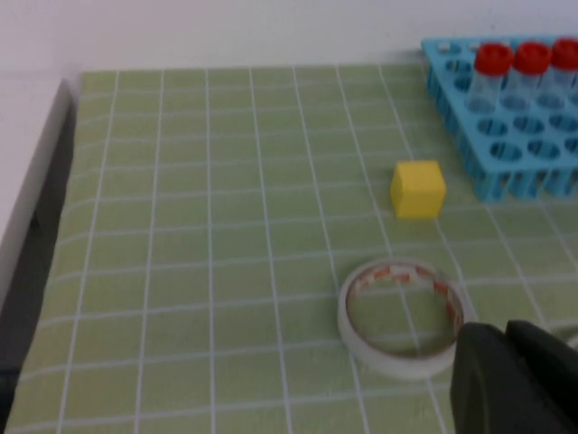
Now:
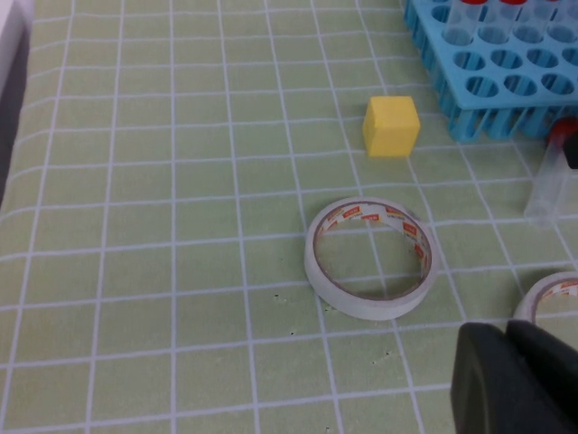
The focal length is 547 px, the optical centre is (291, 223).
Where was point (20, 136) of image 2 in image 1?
[68, 204]
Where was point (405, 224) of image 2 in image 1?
[435, 284]
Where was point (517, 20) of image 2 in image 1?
[537, 88]
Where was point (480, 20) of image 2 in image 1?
[502, 89]
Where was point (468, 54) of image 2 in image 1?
[490, 121]
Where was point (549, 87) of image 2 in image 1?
[572, 150]
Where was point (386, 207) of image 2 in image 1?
[417, 267]
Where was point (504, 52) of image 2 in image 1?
[526, 119]
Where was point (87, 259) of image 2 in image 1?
[129, 320]
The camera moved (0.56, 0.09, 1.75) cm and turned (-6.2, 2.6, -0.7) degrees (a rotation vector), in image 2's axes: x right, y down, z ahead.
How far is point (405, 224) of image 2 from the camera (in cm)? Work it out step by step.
In image 1: (435, 284)
Lens distortion: small
With the camera's turn undone = (435, 284) rotated by (6.2, -2.6, 0.7) degrees = (408, 226)
Disparity in x = 408 - 405 = 3 px, too small to triangulate
Estimated depth ~ 41.6 cm
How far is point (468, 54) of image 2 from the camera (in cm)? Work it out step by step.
In image 1: (490, 121)
Lens distortion: small
With the camera's turn undone = (490, 121) rotated by (6.2, -2.6, 0.7) degrees = (469, 63)
Disparity in y = 63 - 54 = 9 px, too small to triangulate
Estimated depth ~ 49.0 cm
